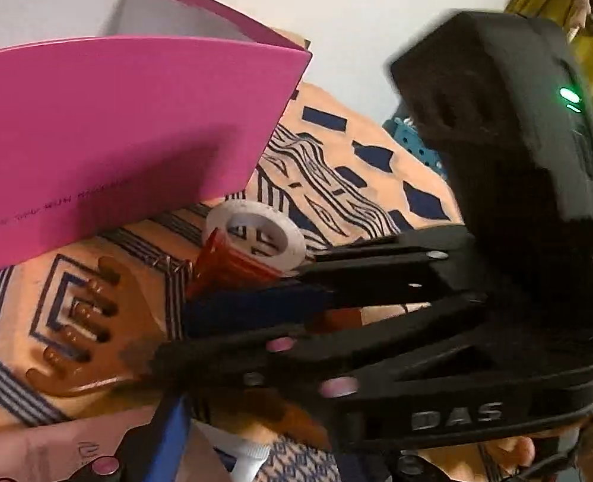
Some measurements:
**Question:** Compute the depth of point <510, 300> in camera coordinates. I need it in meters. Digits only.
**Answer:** 0.098

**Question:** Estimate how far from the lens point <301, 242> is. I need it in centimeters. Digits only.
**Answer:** 21.6

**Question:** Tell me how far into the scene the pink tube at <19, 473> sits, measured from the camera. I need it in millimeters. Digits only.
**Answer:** 68

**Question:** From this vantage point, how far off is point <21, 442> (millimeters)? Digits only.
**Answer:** 75

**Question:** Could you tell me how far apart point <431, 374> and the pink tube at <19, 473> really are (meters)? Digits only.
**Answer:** 0.120

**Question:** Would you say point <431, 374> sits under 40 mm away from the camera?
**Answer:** No

